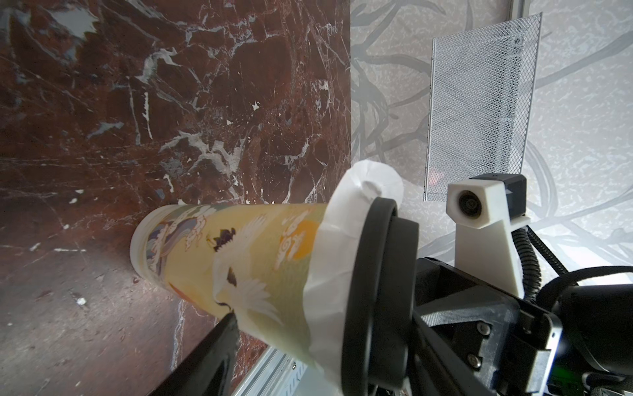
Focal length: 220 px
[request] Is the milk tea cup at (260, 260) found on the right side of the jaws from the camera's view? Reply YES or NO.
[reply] NO.
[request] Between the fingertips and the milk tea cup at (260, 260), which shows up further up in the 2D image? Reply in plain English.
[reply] In the 2D image, the milk tea cup at (260, 260) appears further up.
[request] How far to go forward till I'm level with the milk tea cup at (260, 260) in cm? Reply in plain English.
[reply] Measured along the approach axis, the fingertips are short of the milk tea cup at (260, 260) by 1.4 centimeters.
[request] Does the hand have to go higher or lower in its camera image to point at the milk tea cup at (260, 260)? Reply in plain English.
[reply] Aiming the end effector at the milk tea cup at (260, 260) requires, in the camera image, a move up.
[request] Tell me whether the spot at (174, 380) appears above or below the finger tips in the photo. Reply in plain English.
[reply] The spot at (174, 380) appears below the finger tips in the photo.
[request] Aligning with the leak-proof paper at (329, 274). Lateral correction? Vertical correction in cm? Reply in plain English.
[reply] Lining up the fingers on the leak-proof paper at (329, 274) means moving them 0.5 centimeters right and 2.9 centimeters up.
